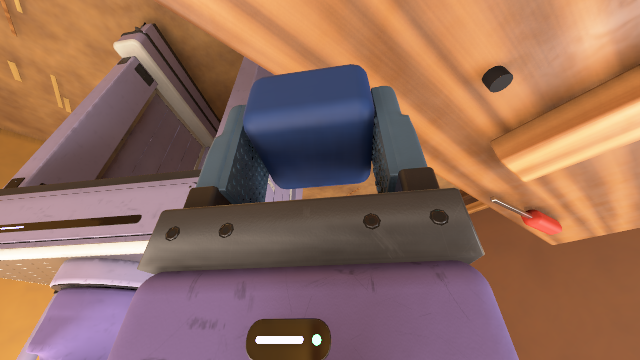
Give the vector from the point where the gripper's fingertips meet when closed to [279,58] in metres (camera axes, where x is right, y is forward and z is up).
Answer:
(-0.038, 0.105, 0.093)

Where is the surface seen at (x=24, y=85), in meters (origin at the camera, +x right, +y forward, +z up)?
(-1.515, 1.166, 0.485)

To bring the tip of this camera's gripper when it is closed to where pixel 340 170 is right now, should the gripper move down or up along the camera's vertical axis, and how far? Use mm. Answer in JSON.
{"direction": "down", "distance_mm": 26}

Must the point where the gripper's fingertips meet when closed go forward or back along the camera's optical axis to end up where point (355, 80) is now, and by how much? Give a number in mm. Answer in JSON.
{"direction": "back", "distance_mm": 28}

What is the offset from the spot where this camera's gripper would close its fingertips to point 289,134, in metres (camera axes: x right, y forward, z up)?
(-0.010, -0.027, -0.011)

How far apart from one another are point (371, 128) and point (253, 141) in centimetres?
5.4

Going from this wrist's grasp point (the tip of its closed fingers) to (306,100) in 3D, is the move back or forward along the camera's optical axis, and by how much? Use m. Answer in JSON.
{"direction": "back", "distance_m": 0.031}

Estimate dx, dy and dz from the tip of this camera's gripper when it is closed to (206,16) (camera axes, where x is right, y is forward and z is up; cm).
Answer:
(-9.7, 7.4, 11.4)

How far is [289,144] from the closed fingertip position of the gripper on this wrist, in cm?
2.8

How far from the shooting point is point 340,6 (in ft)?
0.640

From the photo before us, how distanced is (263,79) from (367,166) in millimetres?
69

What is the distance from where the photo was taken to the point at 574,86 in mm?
259

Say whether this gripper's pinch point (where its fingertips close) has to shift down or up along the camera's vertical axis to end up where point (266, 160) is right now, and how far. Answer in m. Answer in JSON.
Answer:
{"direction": "down", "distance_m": 0.021}

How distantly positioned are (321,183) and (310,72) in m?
0.059

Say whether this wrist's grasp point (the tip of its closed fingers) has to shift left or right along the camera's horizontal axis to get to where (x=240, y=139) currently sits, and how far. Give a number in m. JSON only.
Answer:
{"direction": "left", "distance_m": 0.033}

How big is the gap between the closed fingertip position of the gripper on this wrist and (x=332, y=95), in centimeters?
3.3

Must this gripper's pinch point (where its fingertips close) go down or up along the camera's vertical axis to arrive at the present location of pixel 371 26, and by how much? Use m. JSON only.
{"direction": "up", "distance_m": 0.109}

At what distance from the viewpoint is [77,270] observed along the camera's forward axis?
0.362 meters

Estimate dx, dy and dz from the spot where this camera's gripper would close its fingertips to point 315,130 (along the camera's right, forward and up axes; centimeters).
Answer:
(0.1, -2.9, -1.0)

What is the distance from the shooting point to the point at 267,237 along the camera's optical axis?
65 mm
